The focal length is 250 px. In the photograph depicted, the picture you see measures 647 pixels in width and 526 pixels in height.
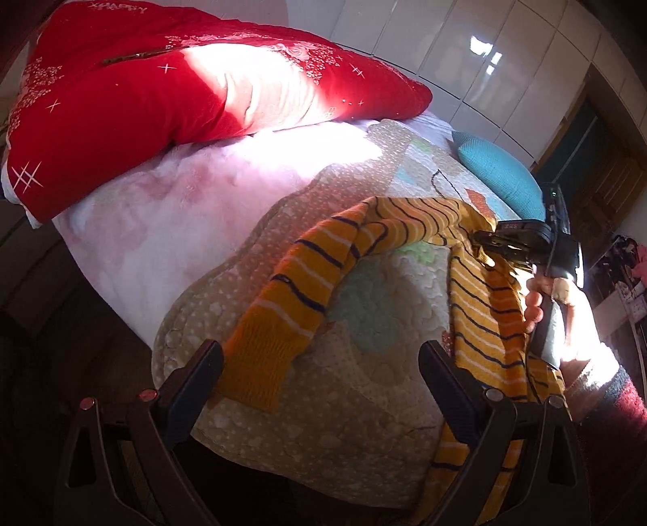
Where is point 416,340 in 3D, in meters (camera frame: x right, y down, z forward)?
(0.083, 0.061, 0.199)

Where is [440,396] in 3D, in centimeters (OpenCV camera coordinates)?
(4.9, 5.1, 8.3)

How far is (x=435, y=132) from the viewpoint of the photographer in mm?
915

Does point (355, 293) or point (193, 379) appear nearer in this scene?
point (193, 379)

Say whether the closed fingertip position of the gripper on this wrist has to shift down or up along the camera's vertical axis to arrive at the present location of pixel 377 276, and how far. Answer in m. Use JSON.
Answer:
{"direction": "up", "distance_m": 0.029}

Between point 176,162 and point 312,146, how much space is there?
218 mm

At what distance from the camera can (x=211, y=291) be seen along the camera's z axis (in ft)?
0.555

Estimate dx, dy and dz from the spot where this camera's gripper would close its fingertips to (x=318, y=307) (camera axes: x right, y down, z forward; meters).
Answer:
(-0.001, -0.011, 0.031)

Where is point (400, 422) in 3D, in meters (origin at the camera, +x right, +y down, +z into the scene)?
(0.060, 0.116, 0.157)

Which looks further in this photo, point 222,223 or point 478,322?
point 478,322

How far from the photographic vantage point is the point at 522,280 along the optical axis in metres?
0.318

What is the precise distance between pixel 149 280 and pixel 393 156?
18.13 inches

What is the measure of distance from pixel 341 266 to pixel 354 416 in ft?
0.368

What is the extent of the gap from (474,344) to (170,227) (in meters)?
0.314

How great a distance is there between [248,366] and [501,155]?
850 millimetres

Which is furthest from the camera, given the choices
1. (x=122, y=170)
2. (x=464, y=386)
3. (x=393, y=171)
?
(x=393, y=171)

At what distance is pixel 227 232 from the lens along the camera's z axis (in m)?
0.208

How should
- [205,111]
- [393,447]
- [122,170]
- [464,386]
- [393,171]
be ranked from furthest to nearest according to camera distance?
[393,171]
[205,111]
[122,170]
[393,447]
[464,386]

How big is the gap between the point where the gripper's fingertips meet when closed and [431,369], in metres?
0.061

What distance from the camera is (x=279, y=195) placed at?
271mm

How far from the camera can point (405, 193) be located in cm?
36.8

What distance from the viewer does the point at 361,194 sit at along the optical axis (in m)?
0.321

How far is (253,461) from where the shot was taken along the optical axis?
139 mm

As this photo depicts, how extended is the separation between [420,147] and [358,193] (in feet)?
1.220

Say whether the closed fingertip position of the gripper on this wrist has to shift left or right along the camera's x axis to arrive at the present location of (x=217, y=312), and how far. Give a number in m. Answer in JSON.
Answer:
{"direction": "left", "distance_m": 0.072}

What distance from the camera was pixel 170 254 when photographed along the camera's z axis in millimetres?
176
